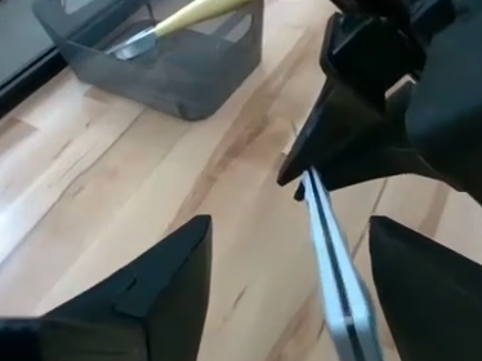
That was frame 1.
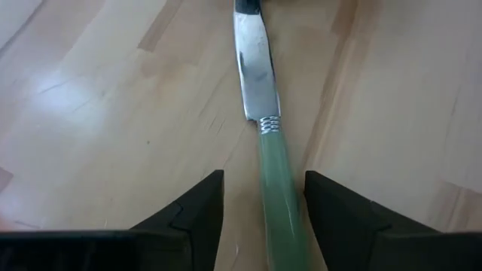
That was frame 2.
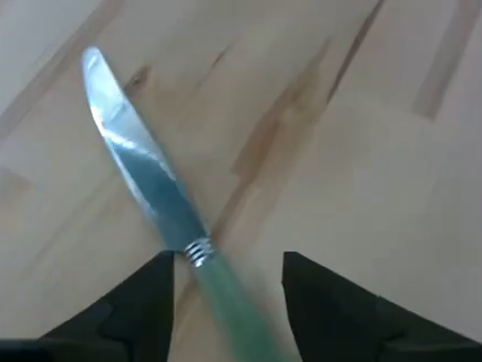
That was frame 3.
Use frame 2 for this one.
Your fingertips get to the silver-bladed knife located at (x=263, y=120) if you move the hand 0.0 inches to the left, 0.9 inches up and 0.9 inches forward.
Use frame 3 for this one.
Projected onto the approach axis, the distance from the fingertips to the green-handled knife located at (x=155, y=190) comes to 1.8 inches.
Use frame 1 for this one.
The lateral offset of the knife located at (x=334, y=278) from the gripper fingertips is 0.3 inches to the right.
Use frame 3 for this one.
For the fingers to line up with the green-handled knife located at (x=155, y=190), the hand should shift 1.1 inches to the left.
